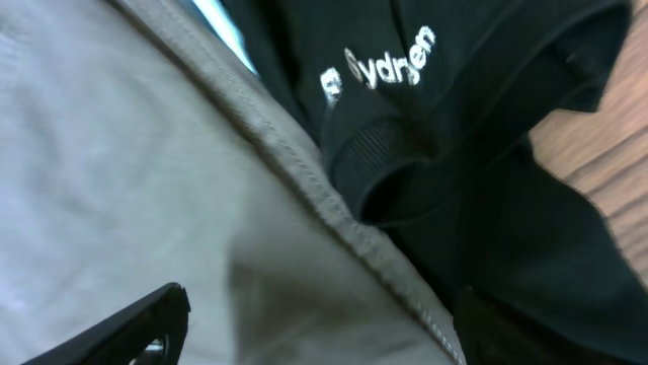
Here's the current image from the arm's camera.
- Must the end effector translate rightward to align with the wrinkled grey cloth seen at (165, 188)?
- no
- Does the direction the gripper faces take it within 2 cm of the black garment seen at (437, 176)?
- no
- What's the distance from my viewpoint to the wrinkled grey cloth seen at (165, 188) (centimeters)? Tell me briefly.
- Looks like 12.5 cm.
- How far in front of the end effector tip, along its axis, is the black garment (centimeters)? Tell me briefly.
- 3.0 cm more.
